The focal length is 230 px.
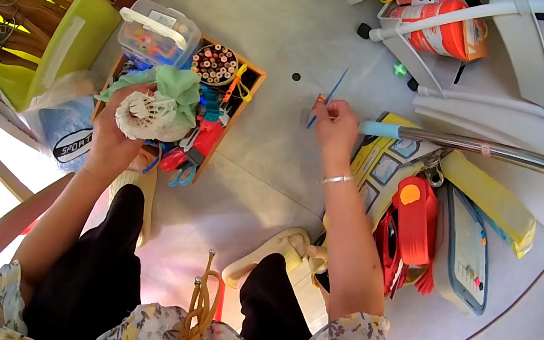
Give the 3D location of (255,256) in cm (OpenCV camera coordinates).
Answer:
(-3.7, 21.2, 54.8)

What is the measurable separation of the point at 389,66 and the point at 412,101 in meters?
0.112

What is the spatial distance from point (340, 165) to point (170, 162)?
0.257m

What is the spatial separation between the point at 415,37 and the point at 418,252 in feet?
1.175

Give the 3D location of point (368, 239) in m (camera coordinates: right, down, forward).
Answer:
(0.134, 0.095, 0.293)

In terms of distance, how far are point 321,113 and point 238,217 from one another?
296 millimetres

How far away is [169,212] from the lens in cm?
49.4

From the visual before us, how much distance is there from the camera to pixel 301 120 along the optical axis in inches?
18.16

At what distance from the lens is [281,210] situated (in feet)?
1.737

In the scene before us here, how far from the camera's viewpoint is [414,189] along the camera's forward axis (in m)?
0.268

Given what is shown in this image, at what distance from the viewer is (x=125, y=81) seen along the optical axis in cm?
25.9

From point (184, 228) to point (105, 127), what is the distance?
358 millimetres

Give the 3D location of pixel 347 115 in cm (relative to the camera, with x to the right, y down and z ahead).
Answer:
(12.1, -8.5, 35.2)

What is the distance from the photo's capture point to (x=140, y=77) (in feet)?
0.850

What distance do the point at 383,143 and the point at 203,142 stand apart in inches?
12.91

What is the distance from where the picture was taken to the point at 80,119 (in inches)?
13.00

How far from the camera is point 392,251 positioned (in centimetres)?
33.8

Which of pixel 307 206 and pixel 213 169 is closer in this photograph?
pixel 213 169

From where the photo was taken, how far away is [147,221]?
0.460 meters
